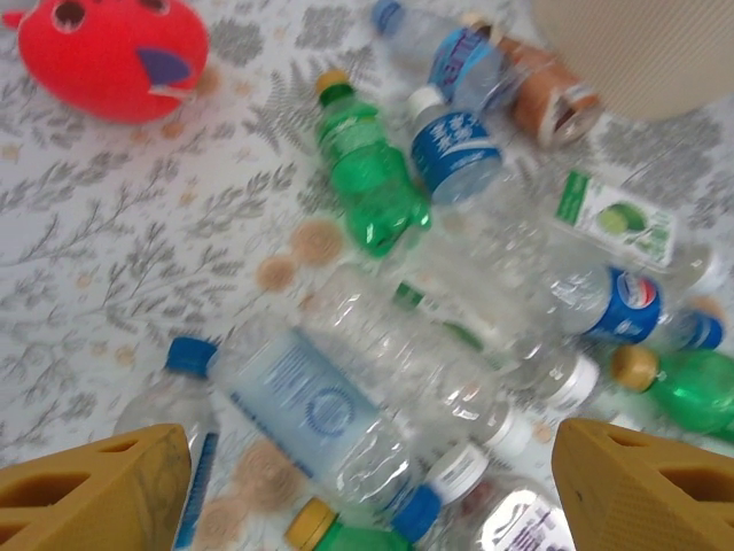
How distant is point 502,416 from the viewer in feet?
0.927

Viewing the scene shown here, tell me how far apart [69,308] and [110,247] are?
53mm

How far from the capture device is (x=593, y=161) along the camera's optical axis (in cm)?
42.2

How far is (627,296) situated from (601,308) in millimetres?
22

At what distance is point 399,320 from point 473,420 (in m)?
0.077

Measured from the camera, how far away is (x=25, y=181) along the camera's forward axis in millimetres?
355

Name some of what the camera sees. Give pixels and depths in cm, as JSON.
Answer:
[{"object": "pale blue label", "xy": [311, 402], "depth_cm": 26.4}, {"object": "green bottle", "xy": [367, 185], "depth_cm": 33.3}, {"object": "red toy", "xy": [109, 52], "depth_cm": 30.7}]

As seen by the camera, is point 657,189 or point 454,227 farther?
point 657,189

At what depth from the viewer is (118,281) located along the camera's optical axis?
334mm

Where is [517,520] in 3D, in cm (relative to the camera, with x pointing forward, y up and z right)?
(26.3, -14.4, 9.2)

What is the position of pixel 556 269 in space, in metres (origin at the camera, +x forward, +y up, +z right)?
(0.312, 0.005, 0.135)

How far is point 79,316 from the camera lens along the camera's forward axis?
0.322 meters

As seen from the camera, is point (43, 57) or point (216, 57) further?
point (216, 57)

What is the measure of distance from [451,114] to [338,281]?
0.163 meters

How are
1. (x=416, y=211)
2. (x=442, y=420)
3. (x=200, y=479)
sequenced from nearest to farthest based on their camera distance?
(x=200, y=479), (x=442, y=420), (x=416, y=211)

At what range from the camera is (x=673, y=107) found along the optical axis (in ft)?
1.393

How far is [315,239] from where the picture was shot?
14.30 inches

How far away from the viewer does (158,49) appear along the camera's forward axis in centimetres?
31.7
